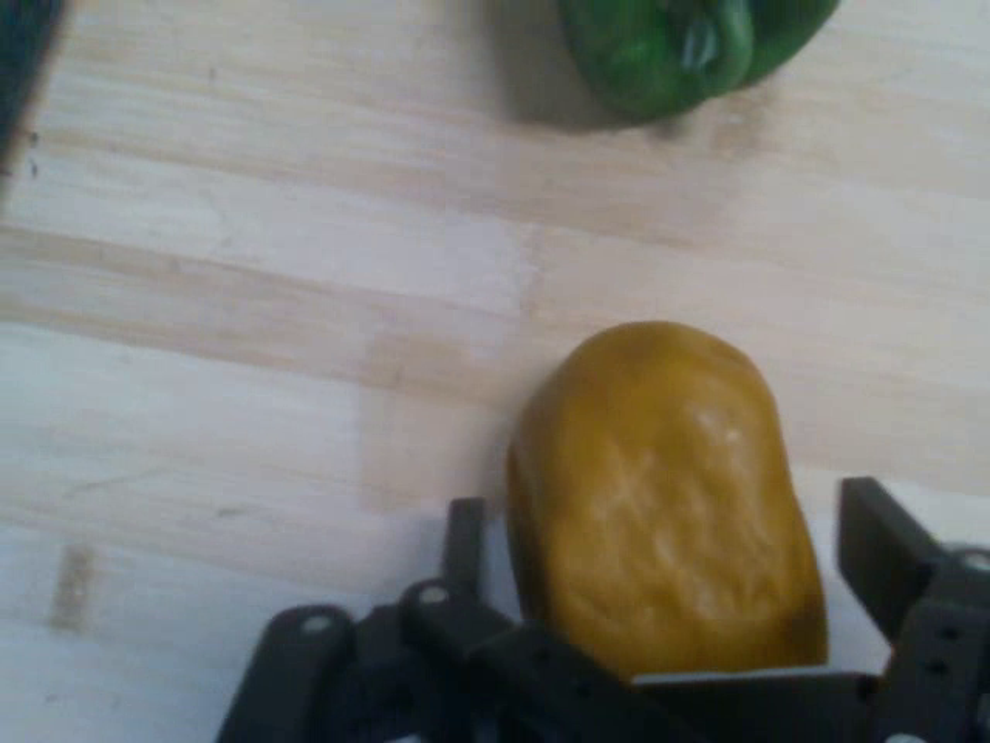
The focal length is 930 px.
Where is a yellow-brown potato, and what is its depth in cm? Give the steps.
Position in the image: (661, 545)
Edge pixels: (508, 512), (790, 487)
Size in the image = sqrt((790 - 508)**2 + (512 - 487)**2) = 283 px
True size ~ 5.4 cm
Depth = focal length * true size / size in the image = 930 * 5.4 / 283 = 17.7 cm
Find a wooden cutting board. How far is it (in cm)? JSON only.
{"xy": [311, 232], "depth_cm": 23.5}
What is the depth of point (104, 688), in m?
0.22
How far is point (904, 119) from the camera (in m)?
0.23
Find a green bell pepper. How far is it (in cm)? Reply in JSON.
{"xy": [655, 58], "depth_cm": 21.3}
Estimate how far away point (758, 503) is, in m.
0.17
